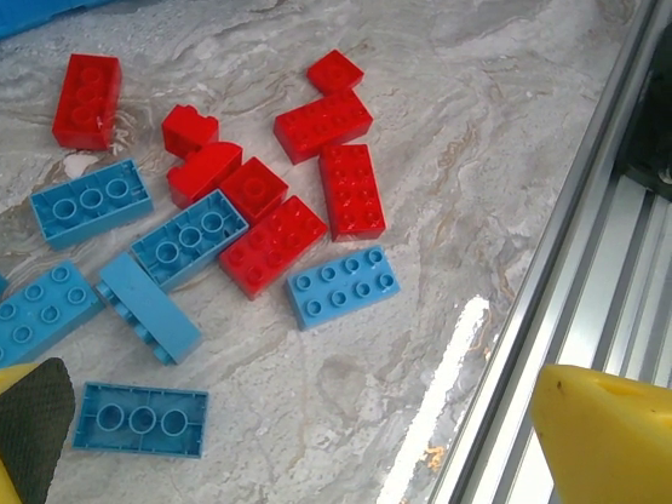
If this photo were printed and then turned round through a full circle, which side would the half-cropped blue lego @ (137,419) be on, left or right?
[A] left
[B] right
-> A
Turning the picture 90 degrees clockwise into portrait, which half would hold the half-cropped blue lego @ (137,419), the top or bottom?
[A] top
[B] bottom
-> A
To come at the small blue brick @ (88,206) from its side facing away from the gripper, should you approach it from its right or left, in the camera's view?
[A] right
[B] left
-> B
